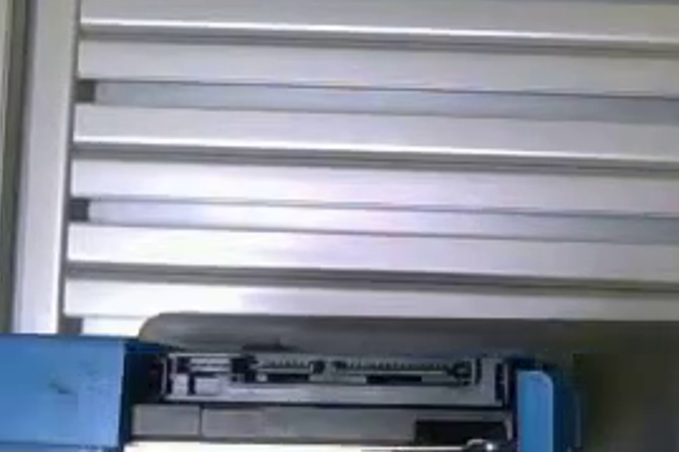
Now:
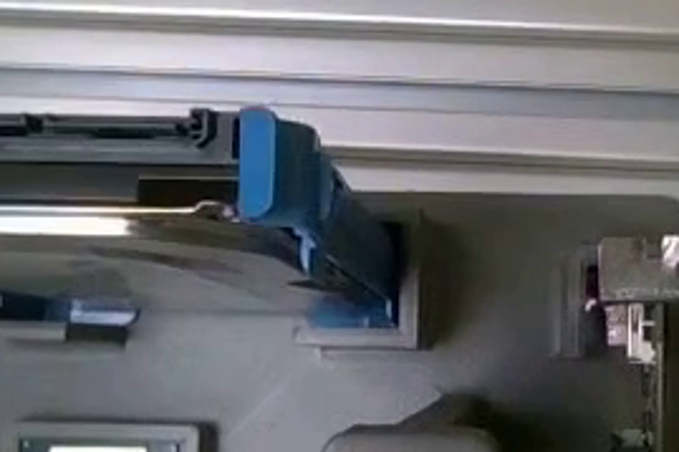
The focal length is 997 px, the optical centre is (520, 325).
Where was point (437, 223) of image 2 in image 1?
[579, 354]
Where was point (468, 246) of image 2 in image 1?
[599, 369]
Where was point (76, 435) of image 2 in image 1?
out of view
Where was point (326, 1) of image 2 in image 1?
[461, 136]
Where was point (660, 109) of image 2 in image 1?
out of view
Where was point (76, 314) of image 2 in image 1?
hidden
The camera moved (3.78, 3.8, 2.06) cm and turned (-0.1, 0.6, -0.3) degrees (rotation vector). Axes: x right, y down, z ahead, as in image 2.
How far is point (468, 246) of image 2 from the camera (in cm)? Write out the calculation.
Same point in image 1: (599, 369)
Lens distortion: small
Without the rotation = (599, 369) rotated by (0.1, -0.6, 0.3) degrees = (588, 368)
Parallax in y = 368 − 246 = 122 px
Pixels from centre = 368 − 325 = 43 px
Depth = (focal length × move down − pixels from centre × move ahead) ÷ parallax = (997 × 3.8 − 43 × 2.06) ÷ 122 = (3788.6 − 88.58) ÷ 122 = 3700.02 ÷ 122 = 30.3 cm
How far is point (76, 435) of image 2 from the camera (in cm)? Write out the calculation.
Same point in image 1: out of view, so can't triangulate
Depth ≈ 28.8 cm
